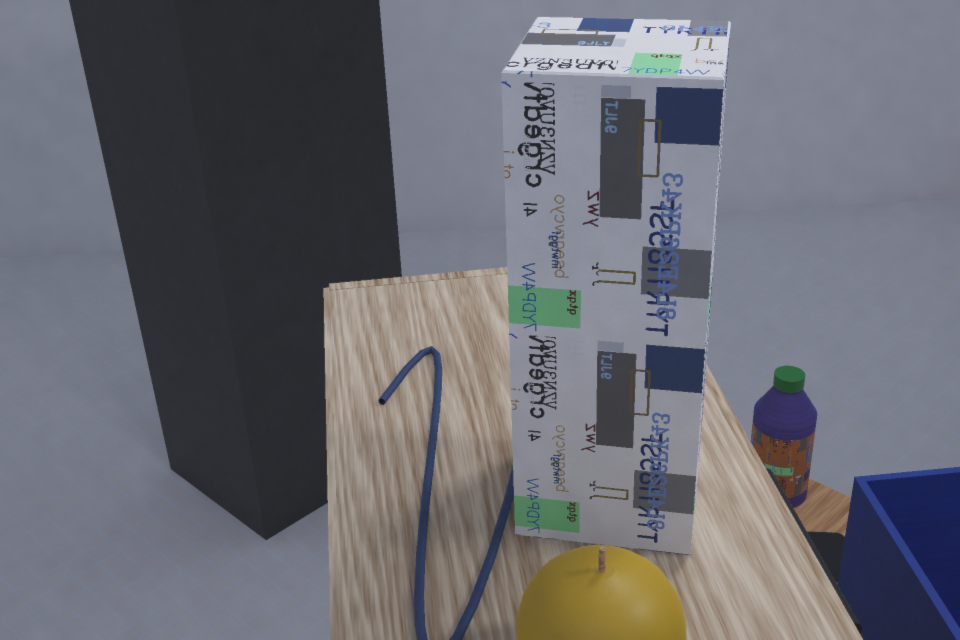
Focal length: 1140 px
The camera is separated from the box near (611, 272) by 17.0 inches.
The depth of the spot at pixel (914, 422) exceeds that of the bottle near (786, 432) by 66.6 inches.
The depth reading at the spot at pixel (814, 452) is 107.6 inches.
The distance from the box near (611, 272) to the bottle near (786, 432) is 29.7 inches.
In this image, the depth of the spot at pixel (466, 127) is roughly 145.9 inches.
